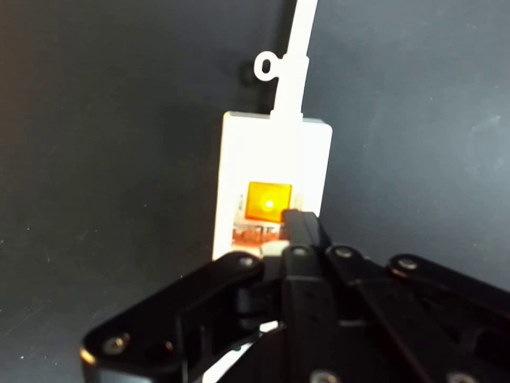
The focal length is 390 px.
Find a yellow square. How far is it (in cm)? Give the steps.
Pixel: (269, 196)
Opposite edges: (246, 199), (289, 204)
Size in the image = √((289 − 246)² + (204 − 199)²) = 43 px
Actual size ≈ 2.1 cm
Depth = focal length × actual size ÷ size in the image = 390 × 2.1 ÷ 43 = 19.0 cm
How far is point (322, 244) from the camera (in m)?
0.14
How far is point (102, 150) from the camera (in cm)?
21.7
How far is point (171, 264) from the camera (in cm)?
23.6
